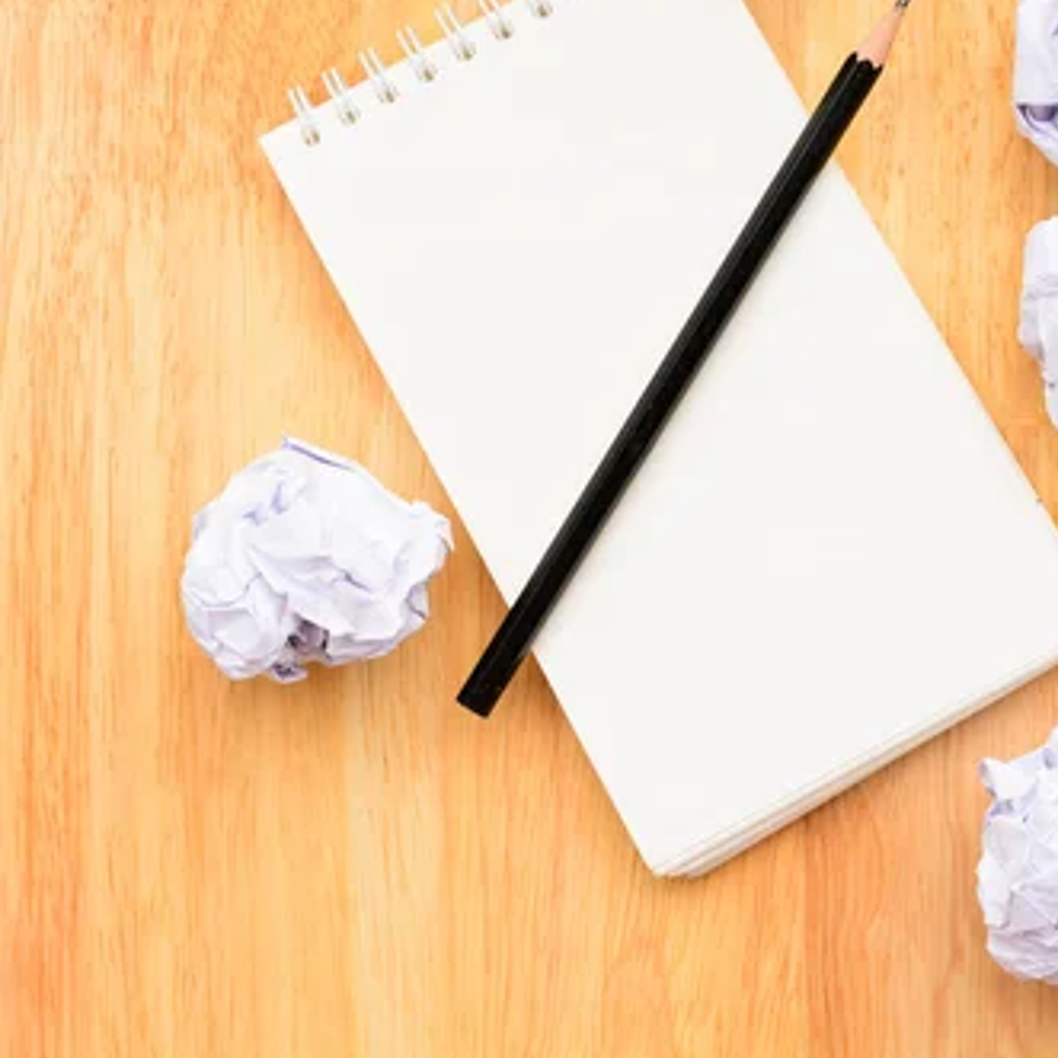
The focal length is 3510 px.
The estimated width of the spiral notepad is 11.1 centimetres.
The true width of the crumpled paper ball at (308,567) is 5.3 centimetres.
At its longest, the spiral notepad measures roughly 17.2 centimetres.
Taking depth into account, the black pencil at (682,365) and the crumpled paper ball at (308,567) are 8.4 centimetres apart.
